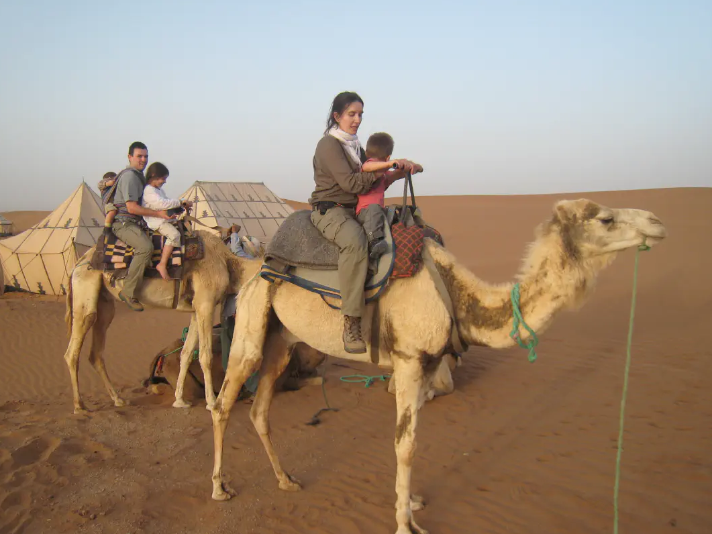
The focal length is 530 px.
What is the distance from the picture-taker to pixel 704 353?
28.3ft

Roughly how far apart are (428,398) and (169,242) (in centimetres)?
401

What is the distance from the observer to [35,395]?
8.78m

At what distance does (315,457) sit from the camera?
5.49 meters

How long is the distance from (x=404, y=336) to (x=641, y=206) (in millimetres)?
35890

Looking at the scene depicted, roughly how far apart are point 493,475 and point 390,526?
128cm

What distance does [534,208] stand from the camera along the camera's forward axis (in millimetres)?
43014

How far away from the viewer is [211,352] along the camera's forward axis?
23.4 ft

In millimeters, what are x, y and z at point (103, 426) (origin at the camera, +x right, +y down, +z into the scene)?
(-2999, 1896, 6227)

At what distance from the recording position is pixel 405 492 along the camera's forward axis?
379cm

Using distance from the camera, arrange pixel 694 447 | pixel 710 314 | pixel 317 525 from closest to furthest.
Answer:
pixel 317 525 < pixel 694 447 < pixel 710 314

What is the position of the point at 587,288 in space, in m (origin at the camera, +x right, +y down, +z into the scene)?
(1.49, 0.14, 3.40)

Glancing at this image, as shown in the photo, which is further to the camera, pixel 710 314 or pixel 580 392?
pixel 710 314

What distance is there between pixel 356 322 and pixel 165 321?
11708 mm

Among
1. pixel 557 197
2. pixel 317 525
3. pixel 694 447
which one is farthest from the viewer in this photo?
pixel 557 197

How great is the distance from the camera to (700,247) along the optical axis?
795 inches

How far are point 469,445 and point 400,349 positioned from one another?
2.48 metres

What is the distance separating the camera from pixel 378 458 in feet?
17.8

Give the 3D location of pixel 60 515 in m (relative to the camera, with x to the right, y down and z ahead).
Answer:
(-2.37, 2.00, 4.22)

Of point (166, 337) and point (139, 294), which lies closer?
point (139, 294)

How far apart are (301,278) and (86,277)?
4.74 metres

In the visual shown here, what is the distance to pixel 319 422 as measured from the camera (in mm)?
6474

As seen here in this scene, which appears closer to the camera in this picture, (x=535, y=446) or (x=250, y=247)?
(x=535, y=446)
